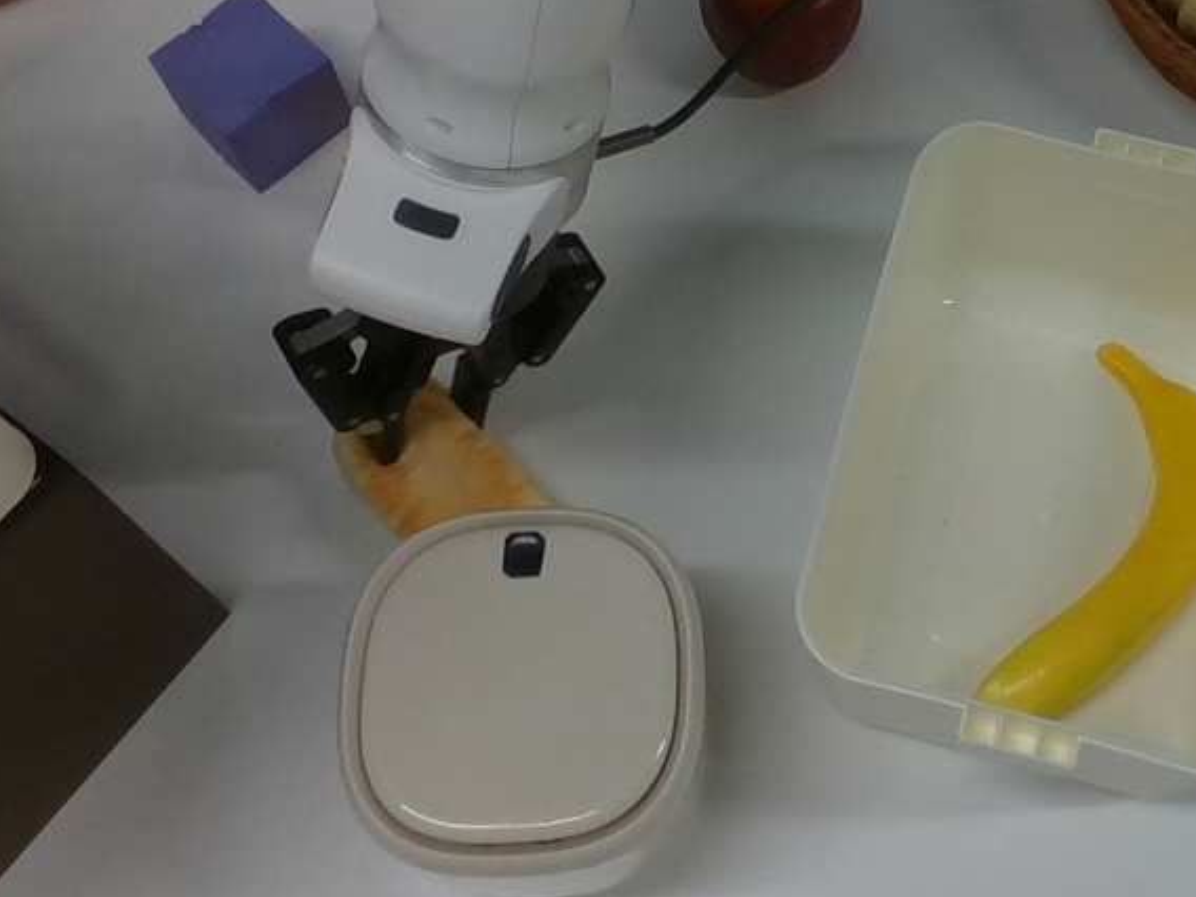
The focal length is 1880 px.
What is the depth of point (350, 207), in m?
0.641
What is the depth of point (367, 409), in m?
0.787
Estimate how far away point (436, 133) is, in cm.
63.5
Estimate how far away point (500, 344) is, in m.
0.785
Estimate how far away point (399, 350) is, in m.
0.756
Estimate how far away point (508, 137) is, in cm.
63.7
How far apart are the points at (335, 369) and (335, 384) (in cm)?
0.6
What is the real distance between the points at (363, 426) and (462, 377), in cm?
5.2
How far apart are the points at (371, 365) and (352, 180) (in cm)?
16.5
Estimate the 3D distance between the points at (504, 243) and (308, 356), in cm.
13.2
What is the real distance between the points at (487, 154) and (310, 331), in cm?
14.9
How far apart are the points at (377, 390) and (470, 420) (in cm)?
6.5
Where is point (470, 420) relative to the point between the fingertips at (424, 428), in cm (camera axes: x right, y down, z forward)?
2.0, -0.3, 0.3
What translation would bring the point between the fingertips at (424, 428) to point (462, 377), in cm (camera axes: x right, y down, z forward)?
1.7, -2.3, -0.2
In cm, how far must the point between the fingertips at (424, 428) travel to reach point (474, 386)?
3.5
